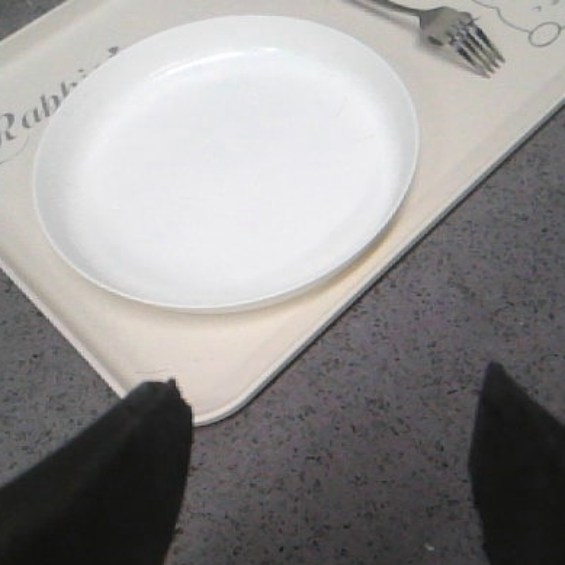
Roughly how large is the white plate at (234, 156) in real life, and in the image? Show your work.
True size ≈ 18.2 cm
Edges: (35, 163), (414, 163)
Size in pixels = 414 - 35 = 379 px
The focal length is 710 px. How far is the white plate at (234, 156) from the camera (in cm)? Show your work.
Depth = focal length · true size / size in pixels = 710 · 18.2 / 379 = 34.1 cm
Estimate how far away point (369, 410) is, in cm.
28.5
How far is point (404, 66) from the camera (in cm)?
38.9
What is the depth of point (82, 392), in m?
0.299
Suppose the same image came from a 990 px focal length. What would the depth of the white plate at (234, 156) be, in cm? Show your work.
Depth = focal length · true size / size in pixels = 990 · 18.2 / 379 = 47.5 cm
